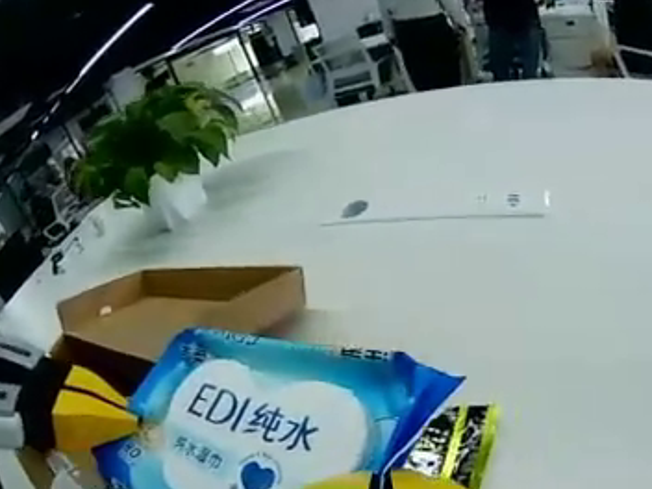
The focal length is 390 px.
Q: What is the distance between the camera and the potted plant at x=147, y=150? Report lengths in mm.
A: I'd estimate 679 mm.
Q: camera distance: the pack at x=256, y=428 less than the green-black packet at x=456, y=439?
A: Yes.
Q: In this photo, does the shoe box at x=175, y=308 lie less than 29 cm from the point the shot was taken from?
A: No.
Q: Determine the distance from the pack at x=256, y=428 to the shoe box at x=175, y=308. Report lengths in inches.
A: About 13.4 in, straight-line.
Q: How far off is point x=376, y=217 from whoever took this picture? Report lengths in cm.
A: I'd estimate 49.5 cm.
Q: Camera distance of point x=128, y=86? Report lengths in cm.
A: I'd say 567.8 cm.
